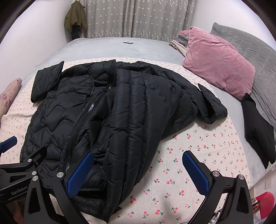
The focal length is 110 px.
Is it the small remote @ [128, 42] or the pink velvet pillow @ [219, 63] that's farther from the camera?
The farther one is the small remote.
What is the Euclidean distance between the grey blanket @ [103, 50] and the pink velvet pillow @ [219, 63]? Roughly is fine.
Looks like 0.84 m.
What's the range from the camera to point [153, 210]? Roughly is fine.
It's 0.16 m away.
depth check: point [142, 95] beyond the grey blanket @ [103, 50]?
No.
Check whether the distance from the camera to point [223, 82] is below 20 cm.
No.
